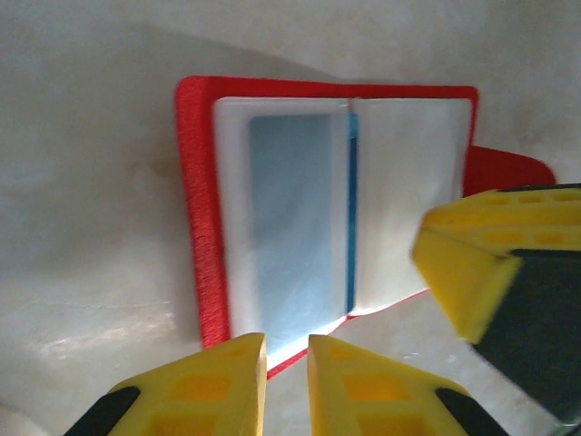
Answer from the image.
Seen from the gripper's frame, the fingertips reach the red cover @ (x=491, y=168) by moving 10.0 centimeters to the right, 1.9 centimeters up and 10.0 centimeters forward.
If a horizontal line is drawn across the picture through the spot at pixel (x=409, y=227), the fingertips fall below it.
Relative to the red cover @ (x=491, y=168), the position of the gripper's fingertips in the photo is lower.
